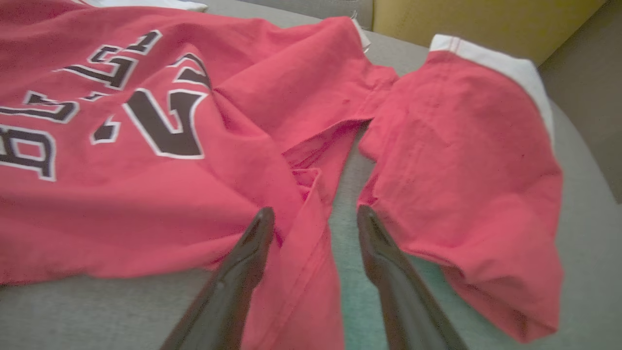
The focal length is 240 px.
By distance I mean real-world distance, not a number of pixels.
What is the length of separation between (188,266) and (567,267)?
0.29 m

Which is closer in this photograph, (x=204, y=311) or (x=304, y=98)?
(x=204, y=311)

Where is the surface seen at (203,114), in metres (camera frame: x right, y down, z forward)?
(-0.062, -0.046, 0.137)

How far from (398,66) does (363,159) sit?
156 millimetres

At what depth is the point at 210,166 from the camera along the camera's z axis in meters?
0.13

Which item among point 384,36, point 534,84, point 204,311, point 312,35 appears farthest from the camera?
point 384,36

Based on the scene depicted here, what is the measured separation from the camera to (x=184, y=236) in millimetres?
126

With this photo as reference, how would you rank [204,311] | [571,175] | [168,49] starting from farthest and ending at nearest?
[571,175] → [168,49] → [204,311]

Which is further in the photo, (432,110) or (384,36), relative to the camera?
(384,36)

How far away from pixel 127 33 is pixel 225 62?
88 millimetres

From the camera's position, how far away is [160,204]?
0.12 m

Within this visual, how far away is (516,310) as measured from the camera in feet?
0.46

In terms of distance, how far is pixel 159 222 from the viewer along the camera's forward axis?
125 mm

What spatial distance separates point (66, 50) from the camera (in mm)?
181

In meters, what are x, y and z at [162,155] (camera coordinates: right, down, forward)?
(-0.087, -0.023, 0.138)

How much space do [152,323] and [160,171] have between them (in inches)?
3.30

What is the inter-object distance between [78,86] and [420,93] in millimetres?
247

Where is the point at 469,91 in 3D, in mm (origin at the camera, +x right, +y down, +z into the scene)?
(105, -68, 156)

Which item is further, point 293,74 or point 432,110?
point 293,74

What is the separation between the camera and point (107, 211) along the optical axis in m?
0.12

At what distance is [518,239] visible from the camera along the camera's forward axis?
0.463 feet

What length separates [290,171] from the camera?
0.450 ft

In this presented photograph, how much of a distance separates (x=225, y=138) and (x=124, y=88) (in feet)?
0.39
